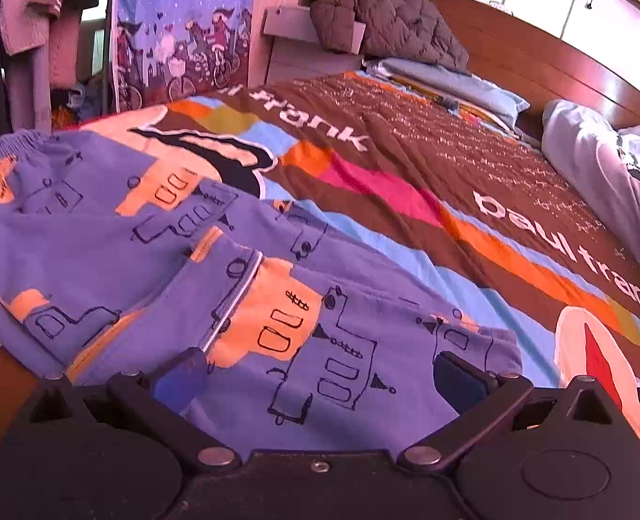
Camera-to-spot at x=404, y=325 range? ~0.206 m
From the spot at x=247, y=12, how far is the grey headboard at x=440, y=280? can't see any grey headboard
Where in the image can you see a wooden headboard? x=528, y=58
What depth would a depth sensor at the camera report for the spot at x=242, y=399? ~0.138 m
